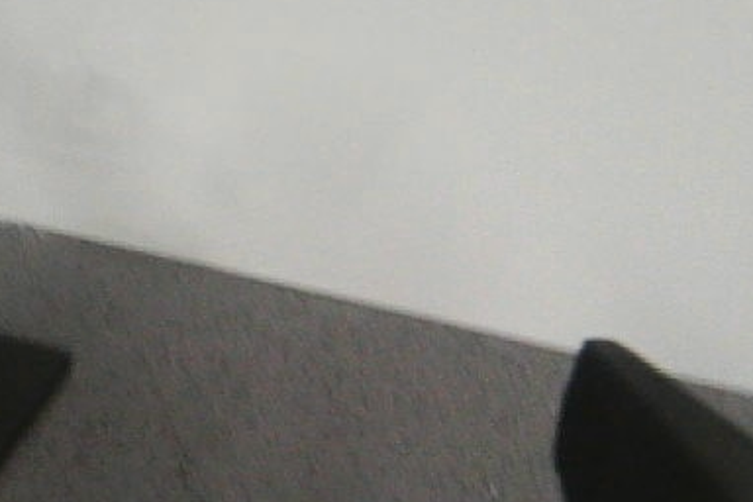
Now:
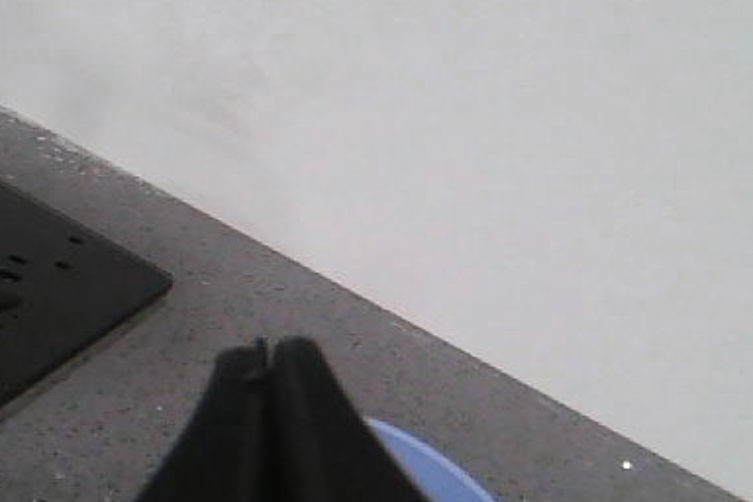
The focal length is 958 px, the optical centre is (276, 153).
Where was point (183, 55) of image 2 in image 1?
[19, 86]
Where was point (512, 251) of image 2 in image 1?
[425, 204]
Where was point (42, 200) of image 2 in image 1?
out of view
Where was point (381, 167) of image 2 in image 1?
[265, 152]
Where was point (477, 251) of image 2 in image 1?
[389, 212]
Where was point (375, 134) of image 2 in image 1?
[248, 120]
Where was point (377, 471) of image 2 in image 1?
on the gripper
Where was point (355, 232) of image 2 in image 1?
[260, 222]
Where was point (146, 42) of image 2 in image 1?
out of view
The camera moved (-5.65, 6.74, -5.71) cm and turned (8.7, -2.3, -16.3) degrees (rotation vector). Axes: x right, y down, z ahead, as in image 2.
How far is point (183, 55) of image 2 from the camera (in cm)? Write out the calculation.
Match in image 1: (19, 86)
Lens distortion: small
With the camera's turn undone = (19, 86) rotated by (-8.7, 2.3, 16.3) degrees = (69, 167)
Disparity in x = 69 − 183 = -114 px
Pixels from centre = 69 − 276 = -207 px
Depth = (focal length × move right − pixels from centre × move ahead) / disparity = (958 × (-5.65) − (-207) × (-5.71)) / (-114) = (-5412.7 − 1181.97) / (-114) = -6594.67 / (-114) = 57.8 cm
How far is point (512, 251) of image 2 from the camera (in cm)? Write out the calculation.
Match in image 1: (425, 204)
Lens distortion: small
With the camera's turn undone = (425, 204) rotated by (-8.7, 2.3, 16.3) degrees = (426, 398)
Disparity in y = 398 − 251 = 147 px
Pixels from centre = 398 − 153 = 245 px
Depth = (focal length × move down − pixels from centre × move ahead) / disparity = (958 × 6.74 − 245 × (-5.71)) / 147 = (6456.92 − (-1398.95)) / 147 = 7855.87 / 147 = 53.4 cm
